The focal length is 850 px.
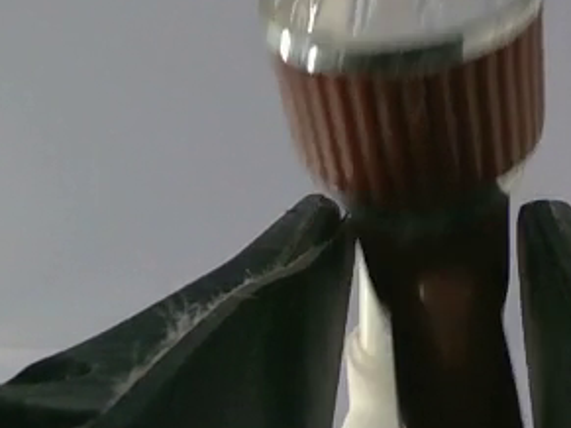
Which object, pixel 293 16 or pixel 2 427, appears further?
pixel 293 16

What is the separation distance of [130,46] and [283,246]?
1.733ft

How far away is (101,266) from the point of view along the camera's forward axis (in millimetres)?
864

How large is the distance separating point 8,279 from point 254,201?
0.961ft

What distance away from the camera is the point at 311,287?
11.2 centimetres

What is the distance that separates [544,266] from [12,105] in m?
0.628

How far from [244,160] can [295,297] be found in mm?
609

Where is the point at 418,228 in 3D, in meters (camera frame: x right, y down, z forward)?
(0.017, 0.002, 0.108)

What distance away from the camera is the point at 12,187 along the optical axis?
0.775 metres

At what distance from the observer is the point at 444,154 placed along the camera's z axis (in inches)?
4.04

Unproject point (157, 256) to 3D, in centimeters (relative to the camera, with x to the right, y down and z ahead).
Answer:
(-11.4, 3.7, 84.1)

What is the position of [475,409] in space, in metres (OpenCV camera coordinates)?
(0.027, 0.027, 0.120)

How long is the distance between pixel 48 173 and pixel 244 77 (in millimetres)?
214

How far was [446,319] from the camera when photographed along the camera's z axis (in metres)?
0.114

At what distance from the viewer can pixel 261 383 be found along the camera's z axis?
0.086 metres

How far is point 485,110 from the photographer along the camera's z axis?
0.101 meters

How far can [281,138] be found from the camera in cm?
68.2

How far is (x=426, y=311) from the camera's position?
0.374 feet

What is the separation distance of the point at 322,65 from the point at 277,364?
0.114ft
